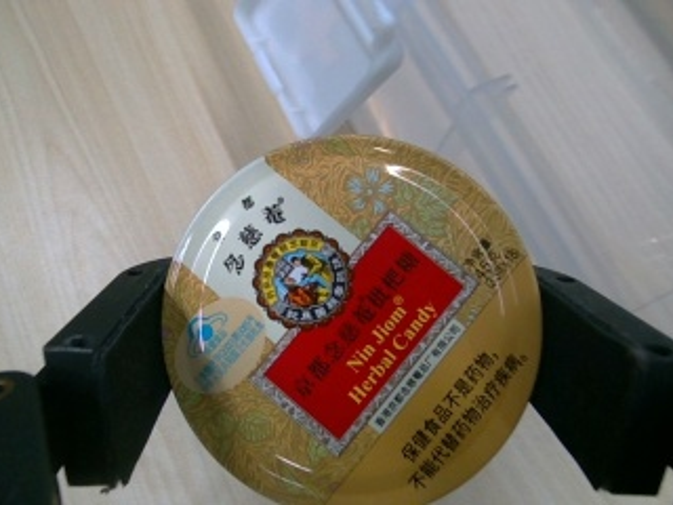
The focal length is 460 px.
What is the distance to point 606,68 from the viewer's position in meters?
0.257

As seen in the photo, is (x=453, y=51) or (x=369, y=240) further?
(x=453, y=51)

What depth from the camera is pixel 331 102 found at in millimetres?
162

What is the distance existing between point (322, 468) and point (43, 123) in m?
0.230

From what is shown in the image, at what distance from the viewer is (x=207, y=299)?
0.234ft

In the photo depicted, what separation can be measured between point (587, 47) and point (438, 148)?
0.346 feet

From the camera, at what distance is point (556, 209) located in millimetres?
235

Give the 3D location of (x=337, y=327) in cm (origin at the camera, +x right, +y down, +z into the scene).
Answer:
(0.0, 1.2, 7.2)

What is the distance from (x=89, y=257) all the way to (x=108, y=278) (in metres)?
0.014

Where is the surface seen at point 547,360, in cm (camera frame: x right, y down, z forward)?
(3.6, 1.9, 8.2)

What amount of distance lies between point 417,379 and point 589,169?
21.4 cm

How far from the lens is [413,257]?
0.243 feet

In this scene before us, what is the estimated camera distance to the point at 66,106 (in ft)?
0.724

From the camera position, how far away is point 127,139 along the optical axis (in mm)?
220

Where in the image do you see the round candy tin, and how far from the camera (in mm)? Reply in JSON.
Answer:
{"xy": [354, 320], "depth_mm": 73}

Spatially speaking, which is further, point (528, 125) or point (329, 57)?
point (528, 125)

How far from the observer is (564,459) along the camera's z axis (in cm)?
20.9

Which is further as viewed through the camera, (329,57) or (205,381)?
(329,57)
